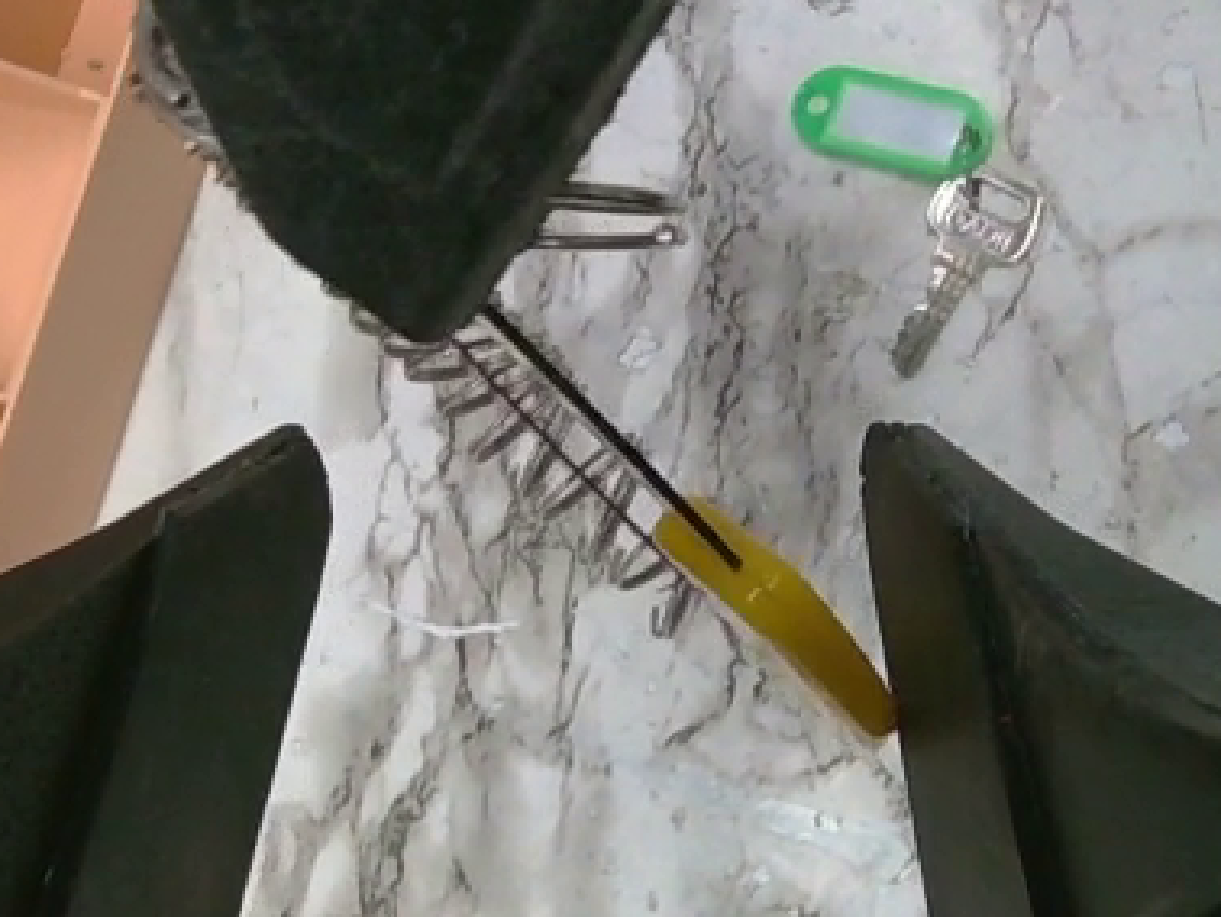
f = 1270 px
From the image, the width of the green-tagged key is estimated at 2.3 cm.
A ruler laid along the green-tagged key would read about 4.8 cm.
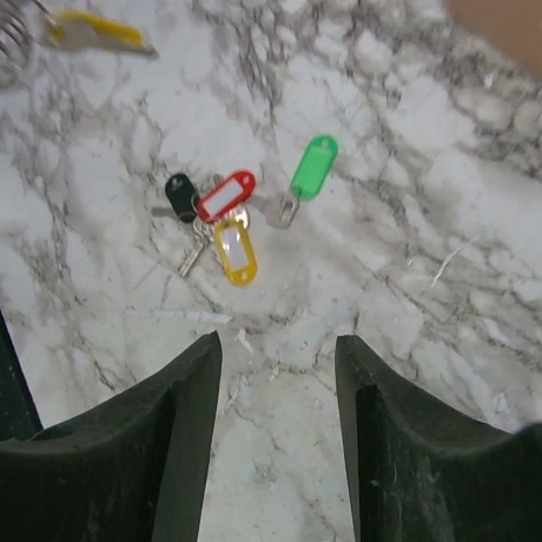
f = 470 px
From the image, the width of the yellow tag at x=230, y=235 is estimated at 2.2 cm.
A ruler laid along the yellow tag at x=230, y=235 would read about 4.8 cm.
